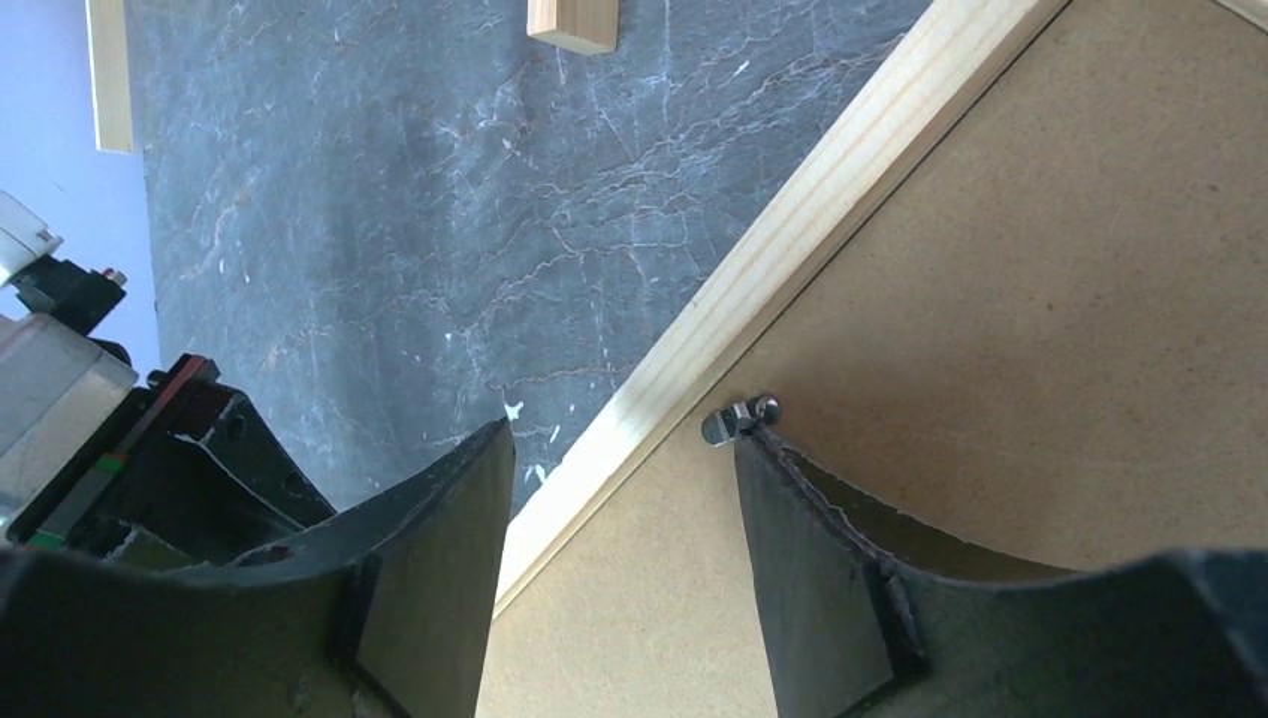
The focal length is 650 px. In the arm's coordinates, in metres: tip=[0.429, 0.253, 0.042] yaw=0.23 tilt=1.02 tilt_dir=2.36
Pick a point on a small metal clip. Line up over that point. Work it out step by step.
Small metal clip: pixel (754, 412)
Spot straight below the gripper: (679, 421)
Gap right in the picture ~ 0.023 m
Gap up in the picture ~ 0.005 m
Picture right, in the arm's axes = (cos(yaw), sin(yaw)) = (cos(0.23), sin(0.23)) = (0.974, 0.228)
Picture up, in the arm's axes = (-sin(yaw), cos(yaw)) = (-0.228, 0.974)
Move = gap right * picture right + gap up * picture up = 0.023 * (0.974, 0.228) + 0.005 * (-0.228, 0.974) = (0.021, 0.010) m
Goal = tip + move = (0.429, 0.253) + (0.021, 0.010) = (0.450, 0.263) m
Distance to move = sqrt(0.021**2 + 0.010**2) = 0.023 m
Lined up already (within 0.02 m)? 0.023 >= 0.02, so no
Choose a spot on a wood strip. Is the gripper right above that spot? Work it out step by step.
Wood strip: pixel (971, 36)
Spot straight below the gripper: (679, 421)
Gap right in the picture ~ 0.067 m
Gap up in the picture ~ 0.077 m
Picture right, in the arm's axes = (cos(yaw), sin(yaw)) = (cos(0.23), sin(0.23)) = (0.974, 0.228)
Picture up, in the arm's axes = (-sin(yaw), cos(yaw)) = (-0.228, 0.974)
Move = gap right * picture right + gap up * picture up = 0.067 * (0.974, 0.228) + 0.077 * (-0.228, 0.974) = (0.048, 0.090) m
Goal = tip + move = (0.429, 0.253) + (0.048, 0.090) = (0.477, 0.343) m
Distance to move = sqrt(0.048**2 + 0.090**2) = 0.102 m
Lined up (within 0.02 m)? 0.102 >= 0.02, so no
